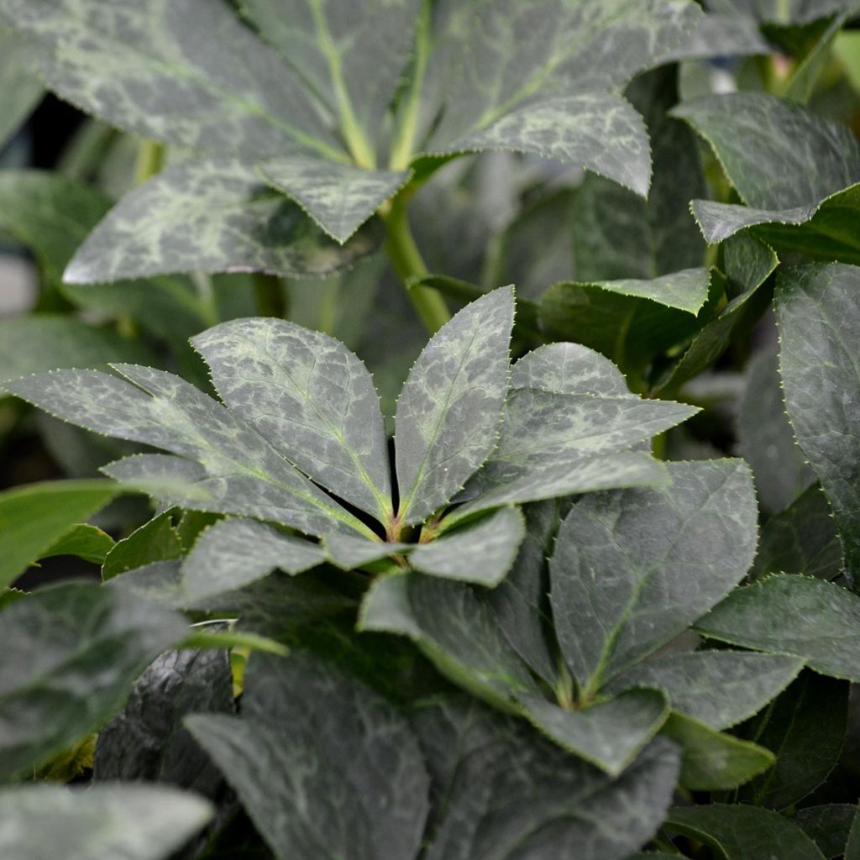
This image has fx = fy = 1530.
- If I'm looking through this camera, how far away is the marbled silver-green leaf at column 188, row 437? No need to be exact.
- 484 millimetres
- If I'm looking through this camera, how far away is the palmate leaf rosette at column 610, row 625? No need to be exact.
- 484 millimetres
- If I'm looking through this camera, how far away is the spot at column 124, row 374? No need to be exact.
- 495 millimetres
